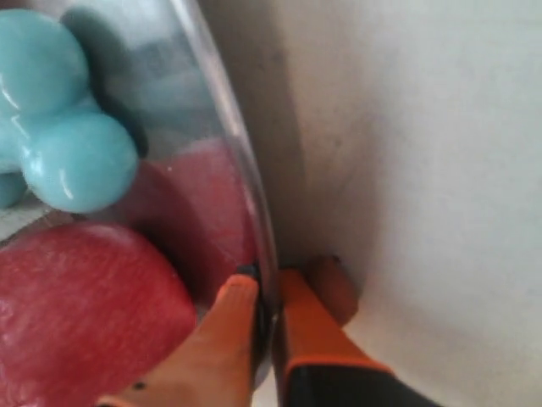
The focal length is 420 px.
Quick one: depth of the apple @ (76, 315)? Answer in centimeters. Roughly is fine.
Approximately 11 cm
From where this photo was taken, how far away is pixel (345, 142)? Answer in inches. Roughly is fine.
Approximately 4 in
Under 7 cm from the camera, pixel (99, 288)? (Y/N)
N
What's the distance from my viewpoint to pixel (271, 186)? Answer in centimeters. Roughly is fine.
Approximately 12 cm
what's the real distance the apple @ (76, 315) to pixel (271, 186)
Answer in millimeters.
Approximately 62 mm
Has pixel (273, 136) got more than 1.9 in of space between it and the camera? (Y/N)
Y
